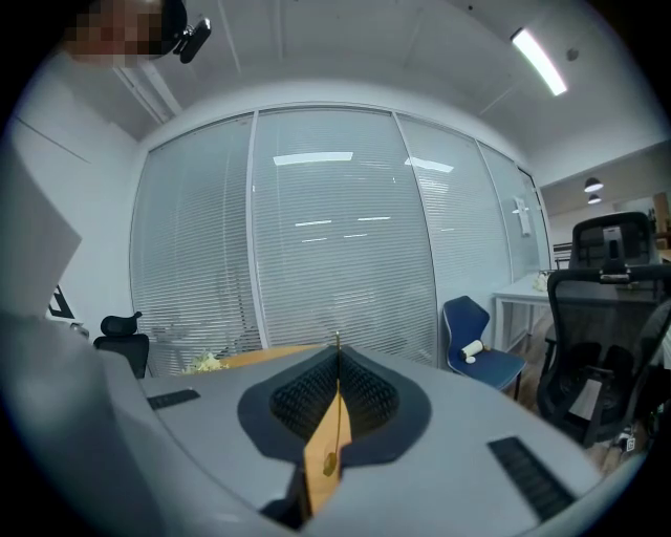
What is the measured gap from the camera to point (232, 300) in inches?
30.94

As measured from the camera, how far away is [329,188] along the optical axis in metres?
0.890

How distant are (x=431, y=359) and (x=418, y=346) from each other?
17.4cm

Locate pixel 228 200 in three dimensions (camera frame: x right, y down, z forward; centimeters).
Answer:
(-66.6, -41.2, 80.5)

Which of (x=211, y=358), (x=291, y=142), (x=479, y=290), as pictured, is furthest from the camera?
(x=479, y=290)

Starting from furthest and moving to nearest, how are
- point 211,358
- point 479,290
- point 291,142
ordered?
point 479,290, point 291,142, point 211,358

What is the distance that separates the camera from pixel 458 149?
1.096 m

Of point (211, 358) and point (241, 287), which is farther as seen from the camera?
point (241, 287)

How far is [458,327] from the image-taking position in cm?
85.1

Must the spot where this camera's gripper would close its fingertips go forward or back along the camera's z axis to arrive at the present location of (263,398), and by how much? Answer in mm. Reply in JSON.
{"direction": "back", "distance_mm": 62}

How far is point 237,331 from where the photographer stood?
779 millimetres

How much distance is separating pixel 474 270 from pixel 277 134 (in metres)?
1.763

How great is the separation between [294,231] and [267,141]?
2.274ft

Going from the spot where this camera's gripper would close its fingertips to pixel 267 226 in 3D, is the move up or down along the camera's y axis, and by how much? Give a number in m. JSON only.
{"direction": "up", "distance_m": 0.294}

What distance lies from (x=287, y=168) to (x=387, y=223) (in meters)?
0.707

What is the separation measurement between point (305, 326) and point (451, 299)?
3.238 feet

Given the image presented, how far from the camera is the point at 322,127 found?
906mm

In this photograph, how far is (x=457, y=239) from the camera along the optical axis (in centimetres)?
100.7

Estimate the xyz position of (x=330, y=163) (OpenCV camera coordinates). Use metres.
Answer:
(-0.046, -0.673, 0.899)

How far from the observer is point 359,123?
94.8 centimetres

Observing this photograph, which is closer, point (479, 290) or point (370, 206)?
point (370, 206)

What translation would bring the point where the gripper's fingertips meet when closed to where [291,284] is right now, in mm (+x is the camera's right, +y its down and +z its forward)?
(-243, 33, 731)

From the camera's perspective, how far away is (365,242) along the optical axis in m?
0.905

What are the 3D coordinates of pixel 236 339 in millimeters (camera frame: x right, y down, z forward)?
(-582, 403, 775)

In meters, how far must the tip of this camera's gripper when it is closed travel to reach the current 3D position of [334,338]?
0.822

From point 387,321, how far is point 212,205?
1.289m

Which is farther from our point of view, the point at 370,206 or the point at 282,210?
the point at 370,206
